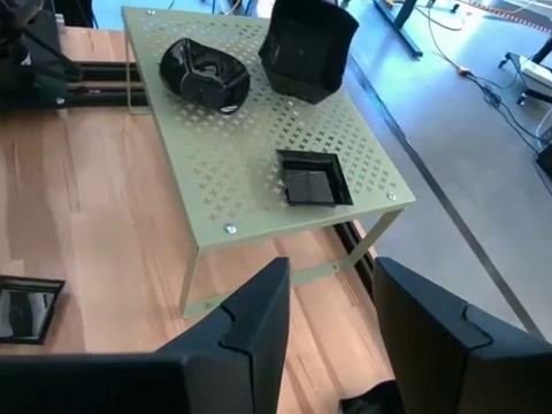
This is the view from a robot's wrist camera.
How far from the camera would you say the round bowl-like dish seen at 205,73 is, in millimetres? Roughly is fine.
The camera is 361 mm from the round bowl-like dish seen at 205,73.
How wide is the round bowl-like dish seen at 205,73 from the gripper's point of view, in millimetres? Roughly is fine.
Roughly 85 mm.
how far apart the round bowl-like dish seen at 205,73 and the small square dish seen at 312,178
Measure in millimetres. Roughly is fine.
roughly 148 mm
How far is the small square dish seen at 312,178 from where the picture was taken, in millimetres? Roughly is fine.
That's 342 mm.
